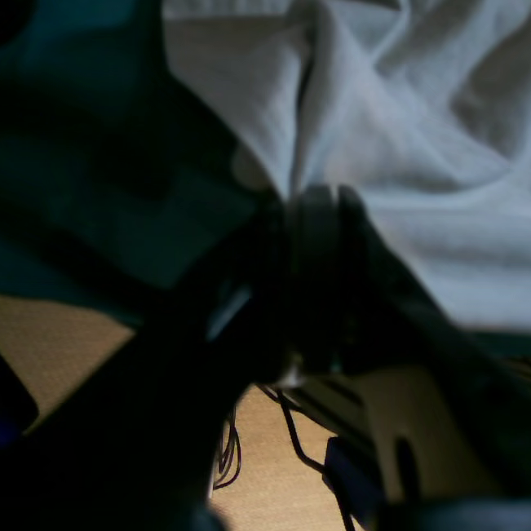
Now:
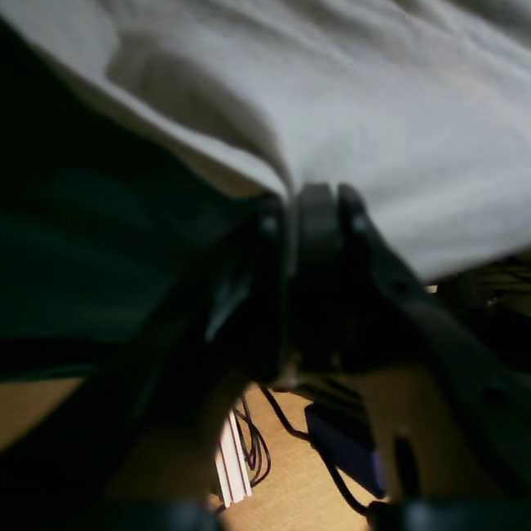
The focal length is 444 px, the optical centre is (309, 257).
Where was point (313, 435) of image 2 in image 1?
[329, 467]
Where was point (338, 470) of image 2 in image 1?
[352, 517]
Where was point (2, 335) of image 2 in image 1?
[152, 283]
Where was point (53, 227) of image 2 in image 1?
[236, 187]
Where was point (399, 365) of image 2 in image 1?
on the gripper
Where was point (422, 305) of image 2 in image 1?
on the gripper
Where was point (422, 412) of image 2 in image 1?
on the gripper
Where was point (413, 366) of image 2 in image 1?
on the gripper
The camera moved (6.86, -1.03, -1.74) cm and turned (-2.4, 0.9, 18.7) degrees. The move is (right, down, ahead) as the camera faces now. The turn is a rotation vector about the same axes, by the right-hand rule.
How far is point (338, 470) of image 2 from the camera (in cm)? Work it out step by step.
Same point in image 1: (352, 517)
Lens distortion: small
With the camera's turn undone = (352, 517) rotated by (2.4, -0.9, -18.7) degrees = (420, 467)
Shift in x = 420 − 338 = 82 px
Pixels from centre = 420 − 309 = 111 px
Depth = (focal length × move right − pixels from centre × move ahead) / shift = (444 × 6.86 − 111 × (-1.74)) / 82 = (3045.84 − (-193.14)) / 82 = 3238.98 / 82 = 39.5 cm
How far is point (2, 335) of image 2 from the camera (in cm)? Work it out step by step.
Same point in image 1: (152, 283)
Lens distortion: small
With the camera's turn undone = (152, 283) rotated by (2.4, -0.9, -18.7) degrees = (159, 315)
Shift in x = 159 − 2 = 157 px
Pixels from centre = 159 − 309 = -150 px
Depth = (focal length × move right − pixels from centre × move ahead) / shift = (444 × 6.86 − (-150) × (-1.74)) / 157 = (3045.84 − 261) / 157 = 2784.84 / 157 = 17.7 cm
